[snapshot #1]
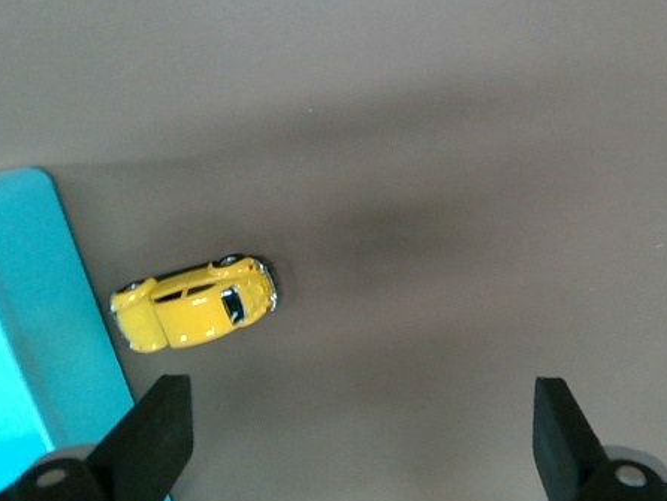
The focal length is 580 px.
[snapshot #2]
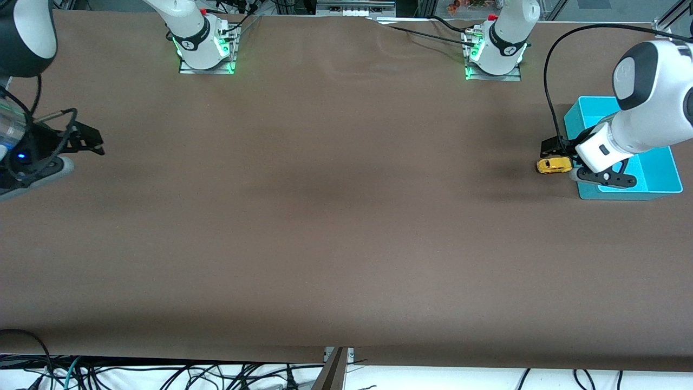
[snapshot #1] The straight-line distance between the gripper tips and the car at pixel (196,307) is 24.7 cm.
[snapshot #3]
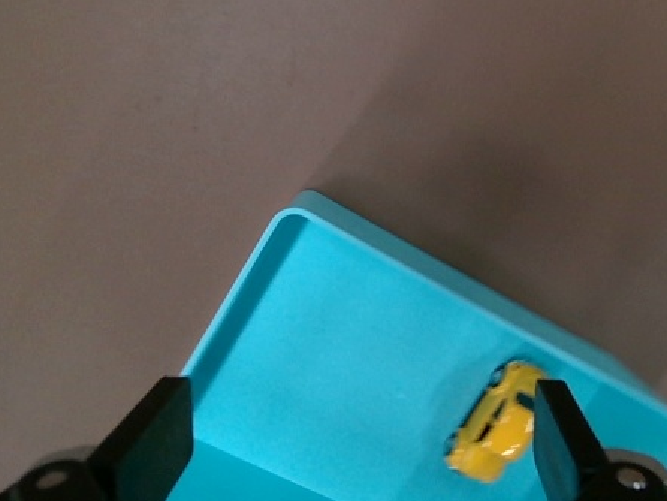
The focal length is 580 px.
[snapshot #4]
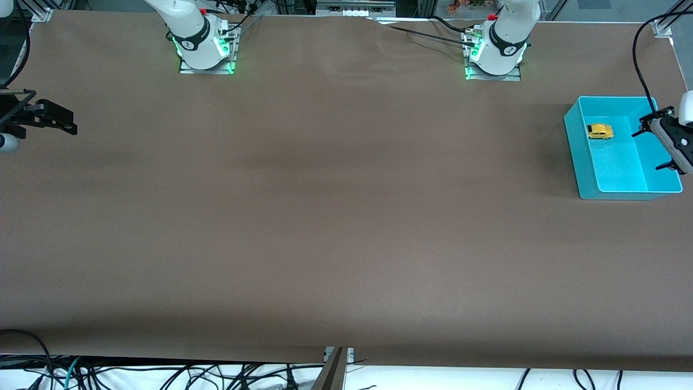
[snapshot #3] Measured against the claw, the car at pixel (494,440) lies right.
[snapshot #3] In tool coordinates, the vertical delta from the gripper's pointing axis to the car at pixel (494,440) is 16.1 cm down.
